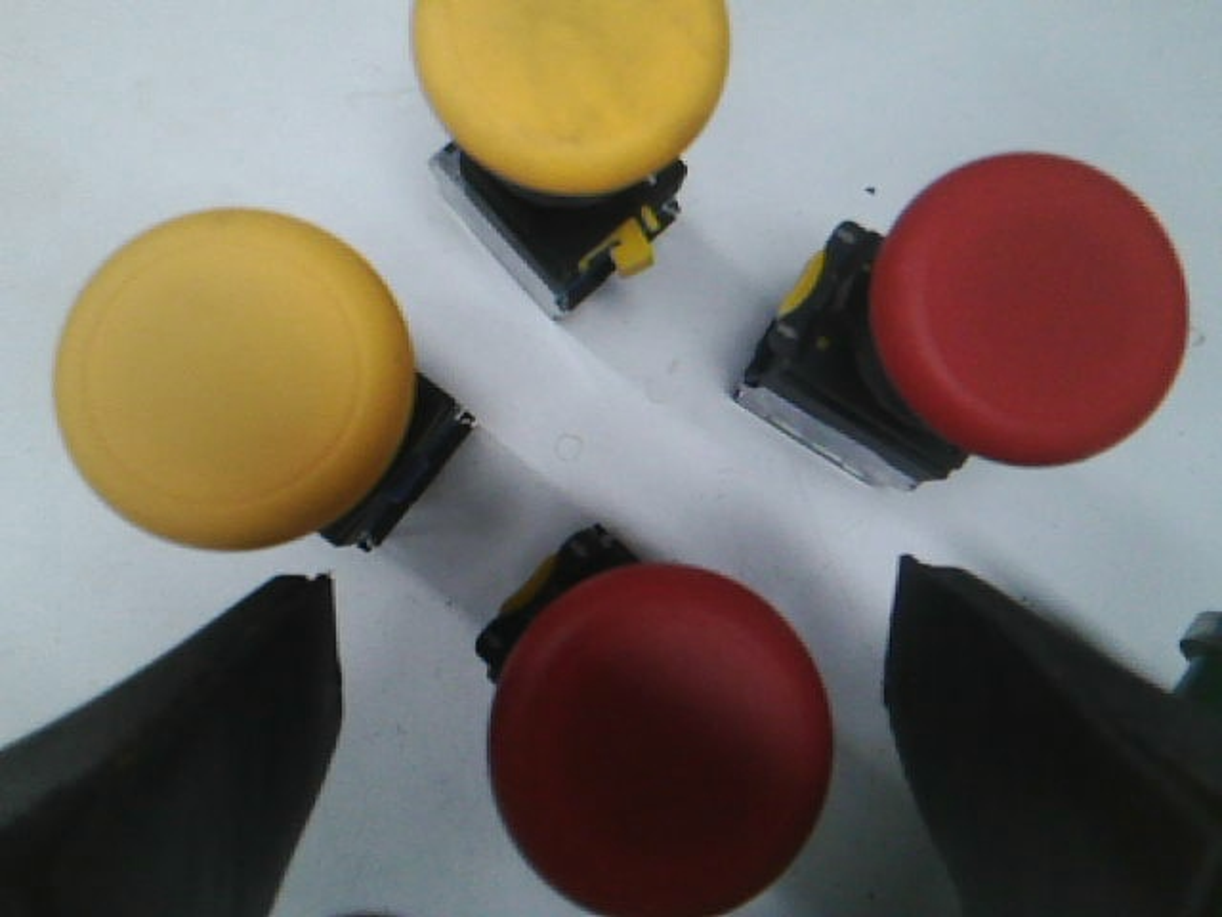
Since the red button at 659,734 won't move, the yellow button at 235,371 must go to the right in the image to meet it.
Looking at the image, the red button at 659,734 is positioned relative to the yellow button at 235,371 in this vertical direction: down.
